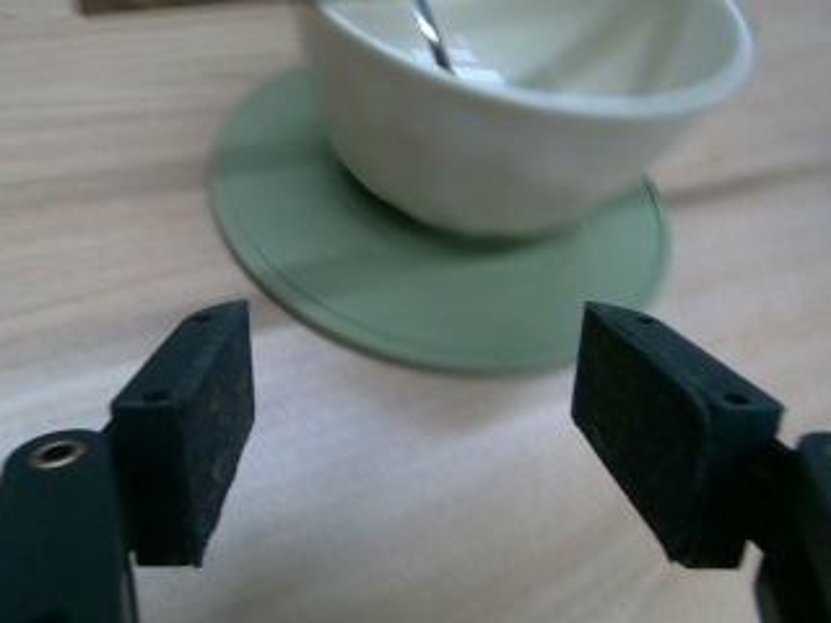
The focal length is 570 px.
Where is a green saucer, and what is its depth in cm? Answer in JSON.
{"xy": [445, 302], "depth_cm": 16.3}
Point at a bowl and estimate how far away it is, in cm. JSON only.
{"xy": [497, 146], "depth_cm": 12.2}
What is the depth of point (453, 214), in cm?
15.2
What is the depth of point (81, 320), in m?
0.15
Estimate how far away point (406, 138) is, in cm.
13.1
